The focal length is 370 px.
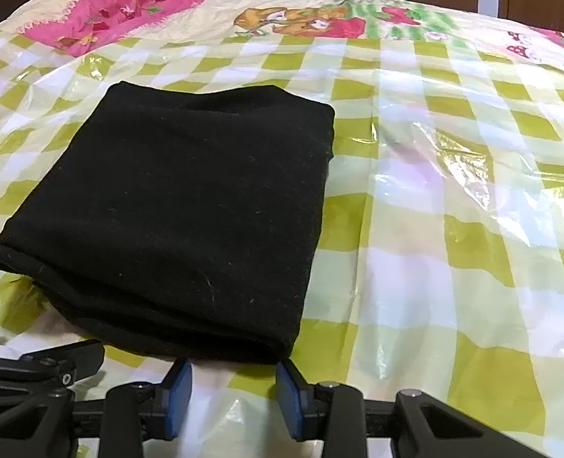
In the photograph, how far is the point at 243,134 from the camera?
0.262 meters

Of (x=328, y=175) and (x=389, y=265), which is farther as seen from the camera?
(x=328, y=175)

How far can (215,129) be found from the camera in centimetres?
26.5

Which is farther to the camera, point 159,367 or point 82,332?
point 82,332

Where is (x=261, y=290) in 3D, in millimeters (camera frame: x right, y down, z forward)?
(-9, 28, 176)

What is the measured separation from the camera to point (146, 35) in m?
0.721

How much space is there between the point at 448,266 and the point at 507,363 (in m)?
0.074

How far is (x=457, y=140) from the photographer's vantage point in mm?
327

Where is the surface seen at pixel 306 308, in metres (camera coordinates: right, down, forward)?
(0.014, 0.044, 0.206)

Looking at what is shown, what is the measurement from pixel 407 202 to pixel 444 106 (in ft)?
0.630

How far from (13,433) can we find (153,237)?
0.475ft

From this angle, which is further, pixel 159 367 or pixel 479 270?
pixel 479 270

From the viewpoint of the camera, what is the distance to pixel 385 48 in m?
0.536

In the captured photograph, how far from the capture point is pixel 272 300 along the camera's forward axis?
0.566 ft

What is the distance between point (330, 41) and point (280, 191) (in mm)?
454

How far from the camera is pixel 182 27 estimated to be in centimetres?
78.9

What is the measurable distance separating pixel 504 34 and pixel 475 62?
1.017ft

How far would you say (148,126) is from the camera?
0.890ft

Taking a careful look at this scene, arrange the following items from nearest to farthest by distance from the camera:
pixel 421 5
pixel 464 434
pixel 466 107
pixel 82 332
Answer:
pixel 464 434, pixel 82 332, pixel 466 107, pixel 421 5

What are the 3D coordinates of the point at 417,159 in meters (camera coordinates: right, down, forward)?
(0.117, -0.061, 0.307)

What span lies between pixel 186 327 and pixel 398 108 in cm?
31.0

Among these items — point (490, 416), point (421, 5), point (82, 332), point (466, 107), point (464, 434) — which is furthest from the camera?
point (421, 5)

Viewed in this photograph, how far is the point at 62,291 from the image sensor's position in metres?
0.194
